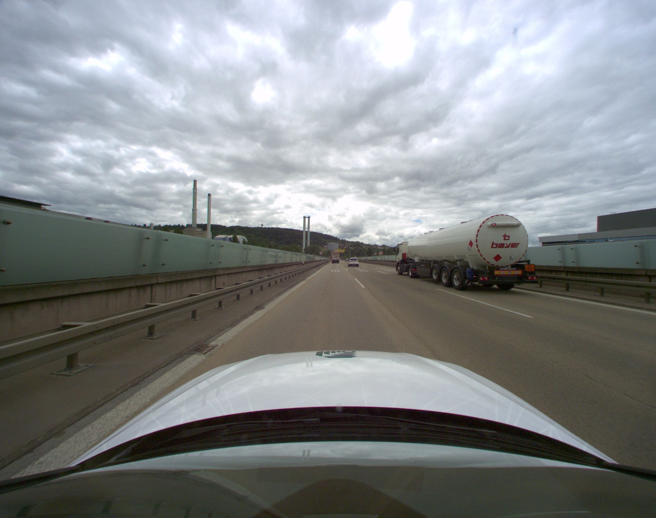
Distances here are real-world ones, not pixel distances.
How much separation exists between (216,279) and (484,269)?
10.8m

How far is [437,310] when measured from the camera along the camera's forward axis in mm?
7040

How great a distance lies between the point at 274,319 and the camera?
626 cm

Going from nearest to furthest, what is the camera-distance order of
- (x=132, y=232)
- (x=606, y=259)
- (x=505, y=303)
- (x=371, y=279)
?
(x=132, y=232) < (x=505, y=303) < (x=606, y=259) < (x=371, y=279)

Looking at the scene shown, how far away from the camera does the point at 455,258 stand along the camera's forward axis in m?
12.6

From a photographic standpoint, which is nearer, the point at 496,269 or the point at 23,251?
the point at 23,251

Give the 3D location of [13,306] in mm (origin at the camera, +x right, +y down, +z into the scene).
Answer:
(-4202, 638, 3229)

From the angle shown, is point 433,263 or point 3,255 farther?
point 433,263

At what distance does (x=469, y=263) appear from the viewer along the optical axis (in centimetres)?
1173

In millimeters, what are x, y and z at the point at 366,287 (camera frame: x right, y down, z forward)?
(1824, 1558, 13094)

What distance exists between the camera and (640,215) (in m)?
56.2

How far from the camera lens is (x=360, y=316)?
6466 mm

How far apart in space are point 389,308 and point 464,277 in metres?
6.01

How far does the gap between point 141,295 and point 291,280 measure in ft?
37.0

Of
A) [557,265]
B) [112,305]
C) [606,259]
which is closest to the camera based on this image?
[112,305]

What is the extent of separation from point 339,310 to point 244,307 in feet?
9.33

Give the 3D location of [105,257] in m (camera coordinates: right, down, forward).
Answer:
(-4.29, 0.00, 4.65)

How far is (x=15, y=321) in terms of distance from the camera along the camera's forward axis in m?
3.26

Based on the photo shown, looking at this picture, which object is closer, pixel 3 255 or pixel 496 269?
pixel 3 255

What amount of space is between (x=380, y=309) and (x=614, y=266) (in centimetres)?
1000

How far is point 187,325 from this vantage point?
206 inches

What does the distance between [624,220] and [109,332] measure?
92648 mm

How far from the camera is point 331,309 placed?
7439mm
